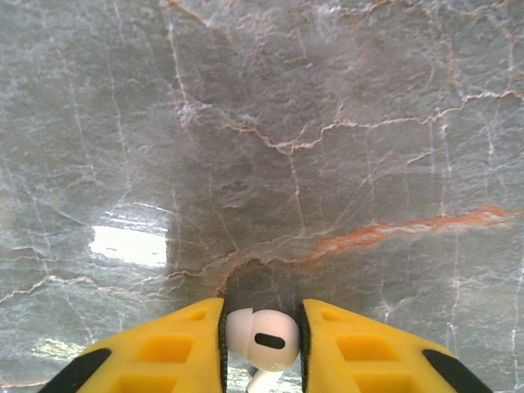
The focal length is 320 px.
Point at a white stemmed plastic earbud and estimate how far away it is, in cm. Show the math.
Position in the image: (263, 336)
Edges: (229, 350), (298, 350)
Apparent size = 298 - 229 = 69 px
Actual size ≈ 1.9 cm
Depth = focal length × actual size / apparent size = 320 × 1.9 / 69 = 8.8 cm
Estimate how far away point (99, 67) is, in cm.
7.4
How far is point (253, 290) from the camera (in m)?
0.091
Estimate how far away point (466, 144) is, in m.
0.080
